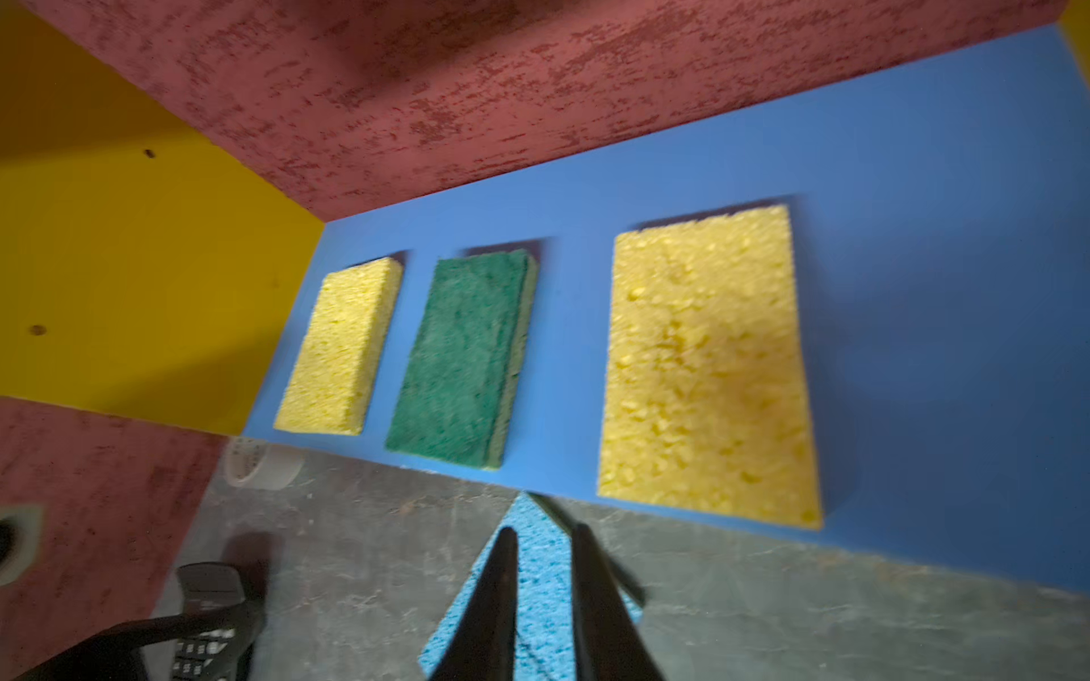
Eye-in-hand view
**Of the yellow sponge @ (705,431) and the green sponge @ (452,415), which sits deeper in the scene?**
The green sponge is the more distant one.

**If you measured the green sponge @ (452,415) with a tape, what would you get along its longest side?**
About 11.2 cm.

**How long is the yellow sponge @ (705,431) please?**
around 11.8 cm

